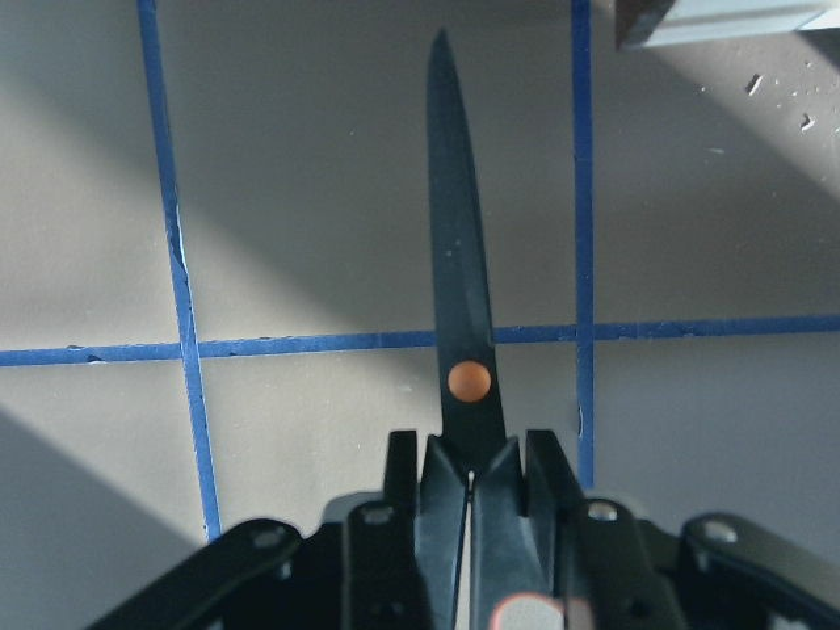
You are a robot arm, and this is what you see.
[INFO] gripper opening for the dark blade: 0.012 meters
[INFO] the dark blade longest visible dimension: 0.102 meters
